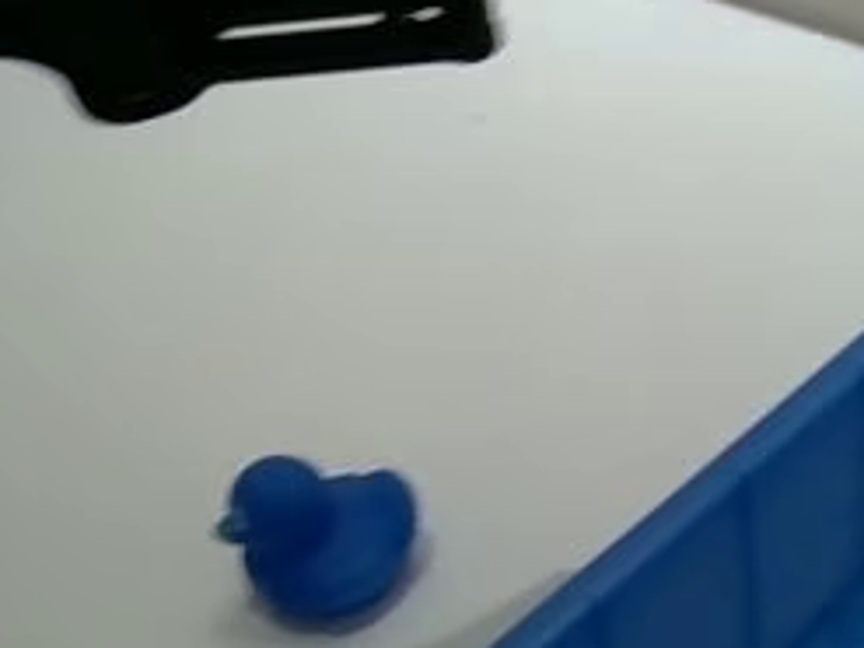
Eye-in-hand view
Side to side, the width of the dark blue doll is about 0.053 m.
The depth at the dark blue doll is 0.370 m.
